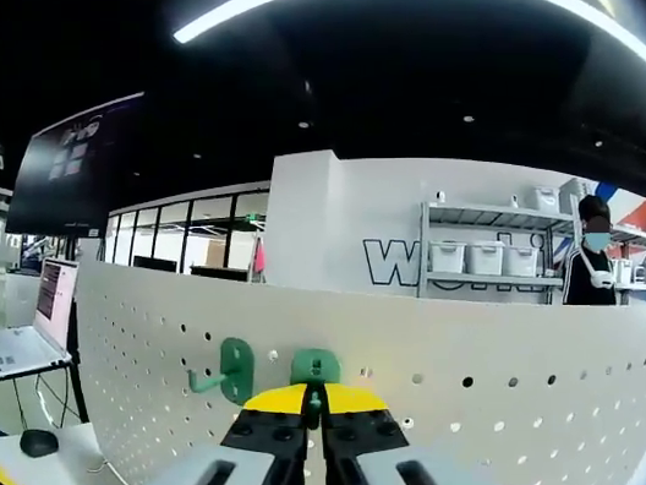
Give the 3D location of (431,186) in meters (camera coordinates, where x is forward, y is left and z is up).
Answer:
(2.489, -1.125, 0.591)

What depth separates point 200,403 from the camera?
5.65 inches

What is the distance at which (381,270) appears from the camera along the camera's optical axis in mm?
2532

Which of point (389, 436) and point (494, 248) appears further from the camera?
point (494, 248)

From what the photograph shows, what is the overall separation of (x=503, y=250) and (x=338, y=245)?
1636 millimetres

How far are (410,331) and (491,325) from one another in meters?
0.041

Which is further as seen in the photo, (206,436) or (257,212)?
(257,212)

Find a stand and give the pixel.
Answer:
[76,385]

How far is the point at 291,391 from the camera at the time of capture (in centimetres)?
9.3

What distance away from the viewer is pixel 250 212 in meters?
3.747

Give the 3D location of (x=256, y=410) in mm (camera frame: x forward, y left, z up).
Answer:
(72, 22, -57)

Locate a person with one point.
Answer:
(590, 268)

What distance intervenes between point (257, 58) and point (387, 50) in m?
1.060

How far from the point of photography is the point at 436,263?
1.875 meters

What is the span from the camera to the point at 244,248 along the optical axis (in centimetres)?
374.3

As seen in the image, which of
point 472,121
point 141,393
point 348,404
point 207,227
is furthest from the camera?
point 207,227

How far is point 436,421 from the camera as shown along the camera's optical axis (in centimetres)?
9.7

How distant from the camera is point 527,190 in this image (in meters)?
2.073

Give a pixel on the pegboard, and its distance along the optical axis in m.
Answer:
(516,366), 0.089 m

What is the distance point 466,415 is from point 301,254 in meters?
2.566

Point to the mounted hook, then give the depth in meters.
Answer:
(233,372), 0.137 meters
